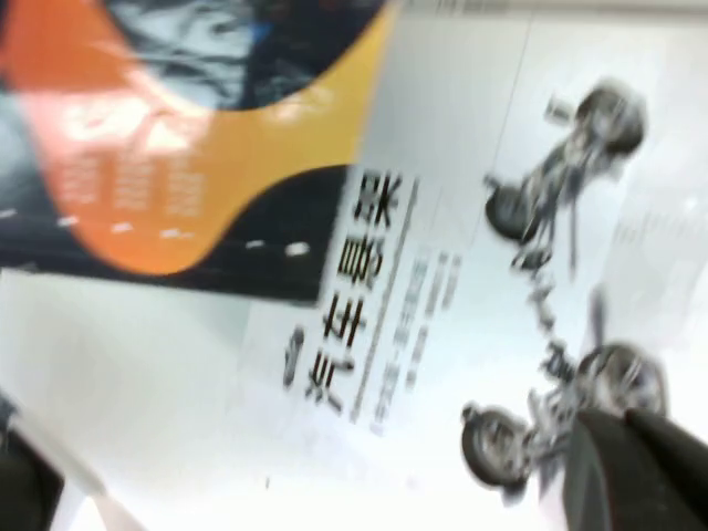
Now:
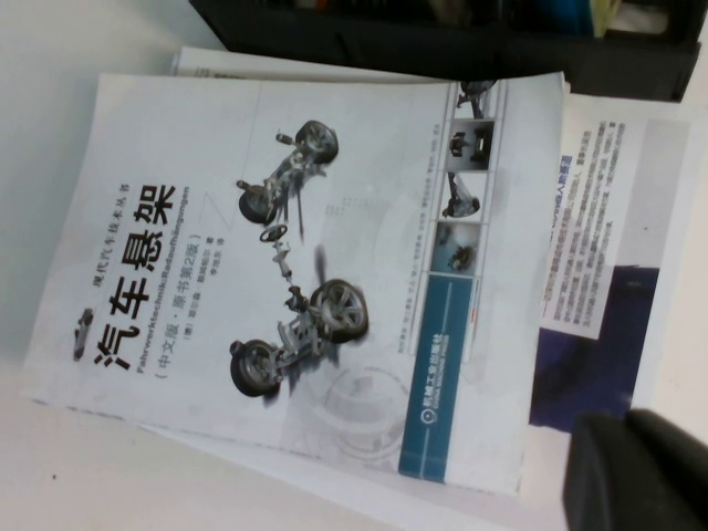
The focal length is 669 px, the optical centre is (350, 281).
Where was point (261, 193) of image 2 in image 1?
[518, 195]
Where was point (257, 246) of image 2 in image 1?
[506, 273]
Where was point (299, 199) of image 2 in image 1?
[574, 210]
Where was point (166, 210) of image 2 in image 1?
[390, 209]
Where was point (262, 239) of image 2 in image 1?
[515, 265]
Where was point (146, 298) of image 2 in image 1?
[363, 324]
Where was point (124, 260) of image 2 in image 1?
[340, 270]
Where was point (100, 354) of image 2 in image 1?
[310, 386]
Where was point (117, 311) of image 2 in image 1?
[331, 335]
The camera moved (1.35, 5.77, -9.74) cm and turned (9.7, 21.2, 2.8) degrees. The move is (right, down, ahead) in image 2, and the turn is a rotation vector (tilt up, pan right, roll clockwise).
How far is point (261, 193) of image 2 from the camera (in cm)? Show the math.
Match in image 1: (518, 195)
Lens distortion: small
Corrected for the turn = (518, 195) rotated by (-9.7, -21.2, -2.8) degrees = (264, 309)
Shift in y = 309 − 193 = 116 px
Pixels from centre = 309 − 281 = 28 px
Depth = (focal length × move down − pixels from centre × move ahead) ÷ shift = (669 × 5.77 − 28 × (-9.74)) ÷ 116 = (3860.13 − (-272.72)) ÷ 116 = 4132.85 ÷ 116 = 35.6 cm
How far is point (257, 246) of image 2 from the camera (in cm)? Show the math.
Match in image 1: (506, 273)
Lens distortion: small
Corrected for the turn = (506, 273) rotated by (-9.7, -21.2, -2.8) degrees = (257, 386)
Shift in y = 386 − 246 = 140 px
Pixels from centre = 386 − 281 = 105 px
Depth = (focal length × move down − pixels from centre × move ahead) ÷ shift = (669 × 5.77 − 105 × (-9.74)) ÷ 140 = (3860.13 − (-1022.7)) ÷ 140 = 4882.83 ÷ 140 = 34.9 cm
